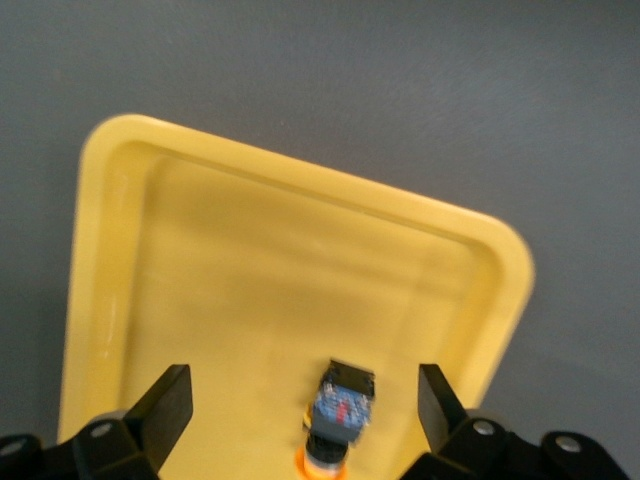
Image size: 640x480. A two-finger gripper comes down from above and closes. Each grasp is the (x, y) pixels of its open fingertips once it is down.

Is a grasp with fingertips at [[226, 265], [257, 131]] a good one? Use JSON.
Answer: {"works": true}

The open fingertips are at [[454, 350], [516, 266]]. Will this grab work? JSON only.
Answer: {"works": false, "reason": "too_narrow"}

